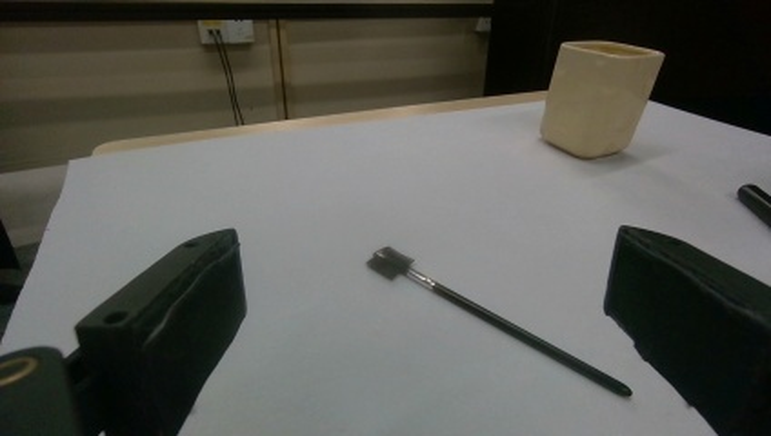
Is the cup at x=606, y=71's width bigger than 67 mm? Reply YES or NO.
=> YES
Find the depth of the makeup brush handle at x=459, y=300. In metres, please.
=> about 0.243 m
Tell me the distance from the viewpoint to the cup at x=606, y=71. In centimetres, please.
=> about 38.0 cm
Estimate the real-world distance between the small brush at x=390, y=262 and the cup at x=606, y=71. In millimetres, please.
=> about 293 mm
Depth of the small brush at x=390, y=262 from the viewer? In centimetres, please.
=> about 27.3 cm
